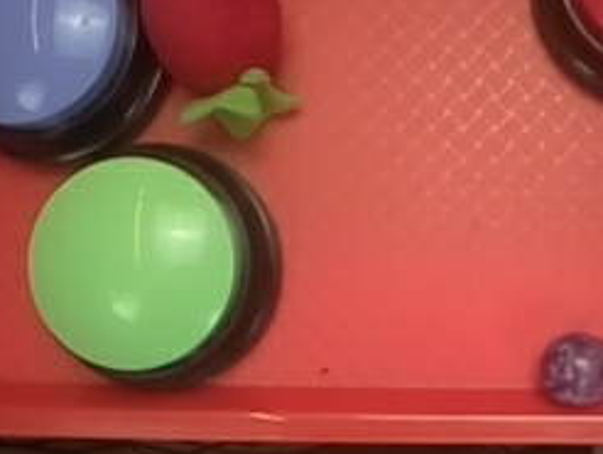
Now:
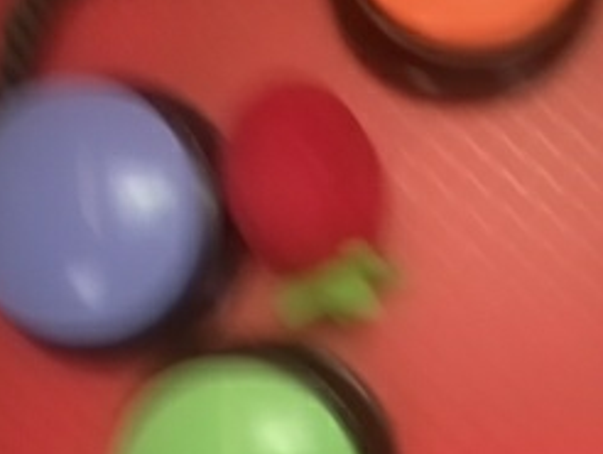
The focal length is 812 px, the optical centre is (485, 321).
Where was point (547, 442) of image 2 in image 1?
[414, 261]
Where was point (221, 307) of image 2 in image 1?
[143, 127]
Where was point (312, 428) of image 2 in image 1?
[203, 219]
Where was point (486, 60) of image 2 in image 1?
out of view
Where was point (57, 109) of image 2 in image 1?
out of view
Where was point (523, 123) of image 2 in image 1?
out of view
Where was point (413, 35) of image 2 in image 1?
out of view
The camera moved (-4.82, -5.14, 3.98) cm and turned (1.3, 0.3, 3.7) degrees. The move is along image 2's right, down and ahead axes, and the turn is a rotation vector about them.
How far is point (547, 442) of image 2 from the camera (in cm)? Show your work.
In image 1: (414, 261)
Lens distortion: small
With the camera's turn undone = (414, 261) rotated by (-1.3, -0.3, -3.7) degrees = (407, 284)
Parallax in y = 284 - 442 = -158 px
Pixels from centre = 284 - 321 = -37 px
Depth = (focal length * move down - pixels from centre * move ahead) / parallax = (812 * (-5.14) - (-37) * 3.98) / (-158) = (-4173.68 - (-147.26)) / (-158) = -4026.42 / (-158) = 25.5 cm
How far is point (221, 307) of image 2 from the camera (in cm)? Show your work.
In image 1: (143, 127)
Lens distortion: small
With the camera's turn undone = (143, 127) rotated by (-1.3, -0.3, -3.7) degrees = (128, 168)
Parallax in y = 168 - 307 = -139 px
Pixels from centre = 168 - 321 = -153 px
Depth = (focal length * move down - pixels from centre * move ahead) / parallax = (812 * (-5.14) - (-153) * 3.98) / (-139) = (-4173.68 - (-608.94)) / (-139) = -3564.74 / (-139) = 25.6 cm
